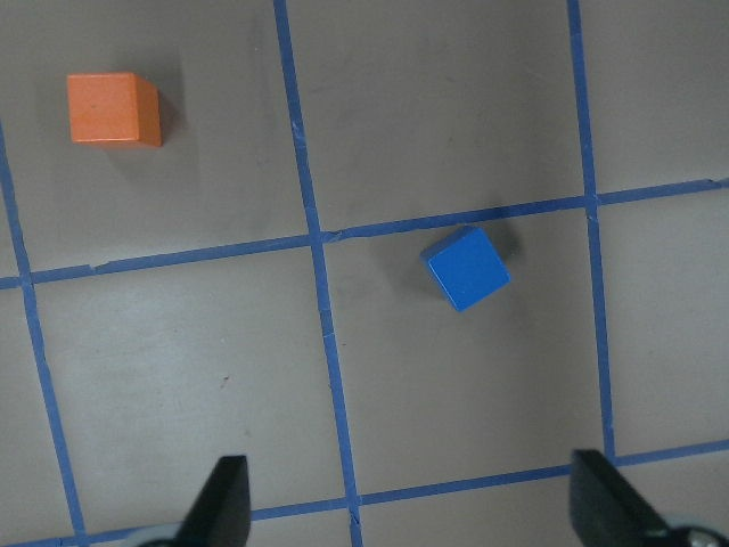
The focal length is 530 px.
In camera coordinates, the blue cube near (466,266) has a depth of 0.403 m.
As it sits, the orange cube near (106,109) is 0.050 m tall.
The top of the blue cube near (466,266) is 0.053 m above the floor.
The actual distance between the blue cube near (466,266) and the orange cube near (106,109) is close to 0.288 m.
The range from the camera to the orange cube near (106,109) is 0.382 m.
